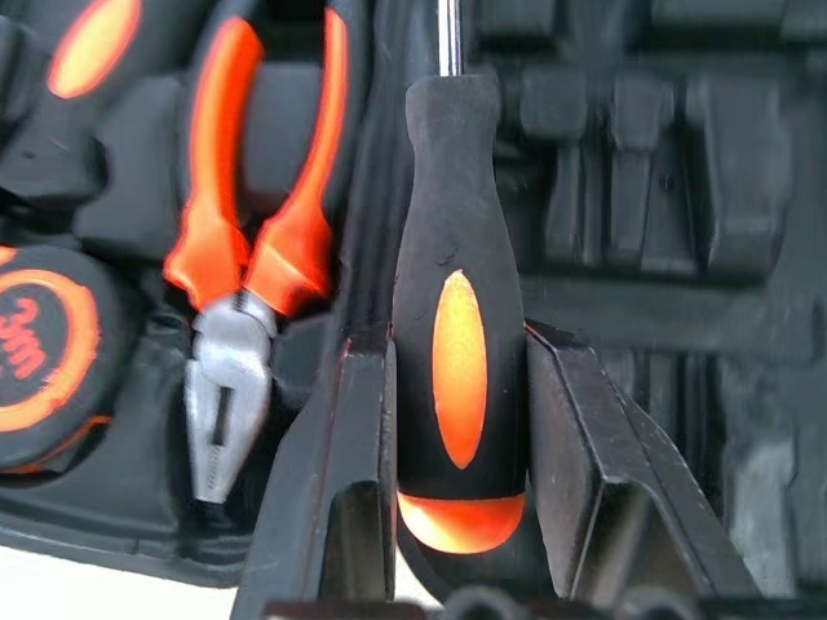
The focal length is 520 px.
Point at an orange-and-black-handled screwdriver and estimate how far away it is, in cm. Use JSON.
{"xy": [459, 324], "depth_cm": 8.0}
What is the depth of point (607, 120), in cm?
12.5
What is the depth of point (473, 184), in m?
0.09
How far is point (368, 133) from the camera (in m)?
0.12
